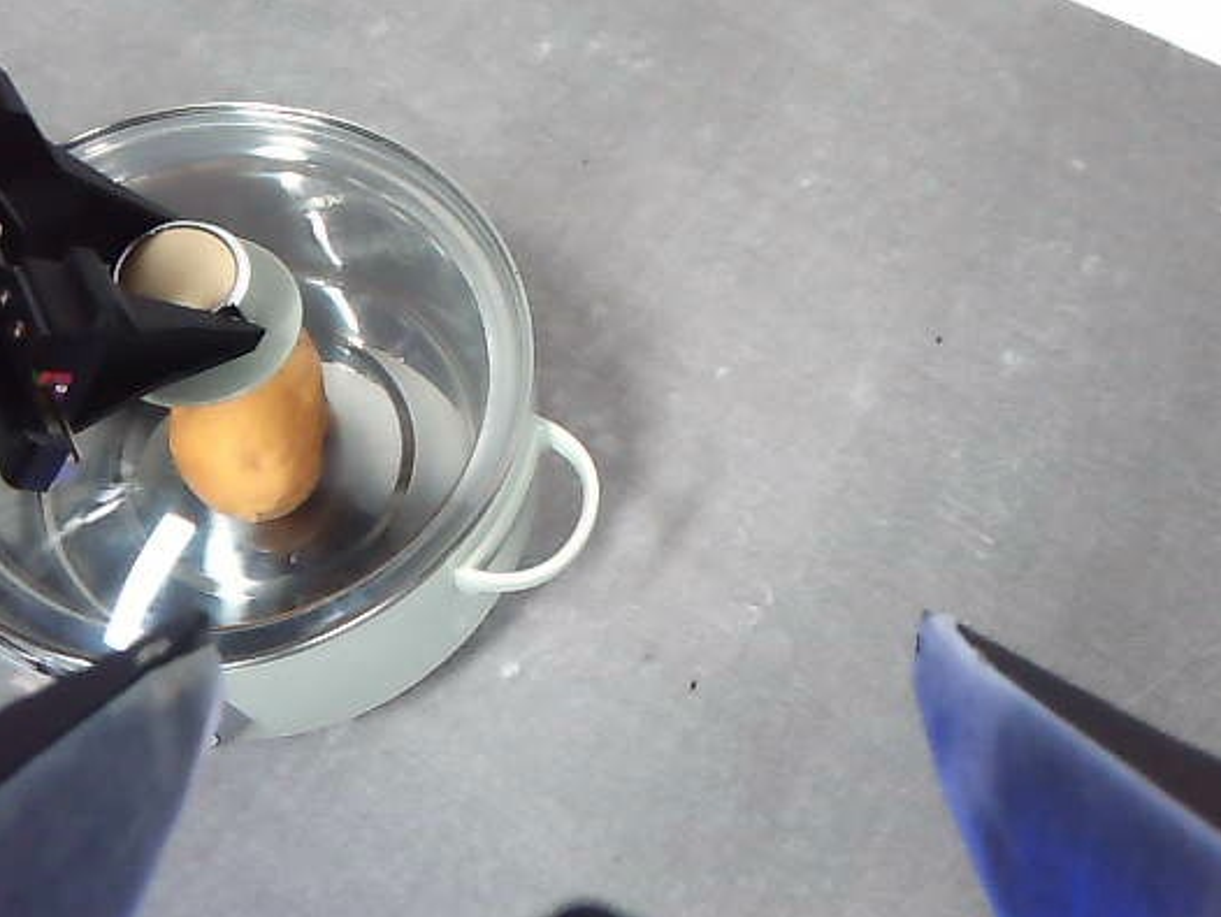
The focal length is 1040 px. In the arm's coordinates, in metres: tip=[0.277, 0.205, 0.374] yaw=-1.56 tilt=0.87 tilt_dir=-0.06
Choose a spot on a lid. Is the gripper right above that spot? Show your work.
Lid: at (75, 567)
Spot straight below the gripper: (488, 890)
Offset right in the picture ~ -0.183 m
Offset up in the picture ~ 0.118 m
Picture right, in the arm's axes = (cos(yaw), sin(yaw)) = (cos(-1.56), sin(-1.56)) = (0.011, -1.000)
Picture up, in the arm's axes = (-sin(yaw), cos(yaw)) = (1.000, 0.011)
Move = offset right * picture right + offset up * picture up = -0.183 * (0.011, -1.000) + 0.118 * (1.000, 0.011) = (0.116, 0.184) m
Goal = tip + move = (0.277, 0.205) + (0.116, 0.184) = (0.393, 0.389) m
Distance to move = sqrt(0.116**2 + 0.184**2) = 0.218 m
Lined up (within 0.02 m)? 0.218 >= 0.02, so no
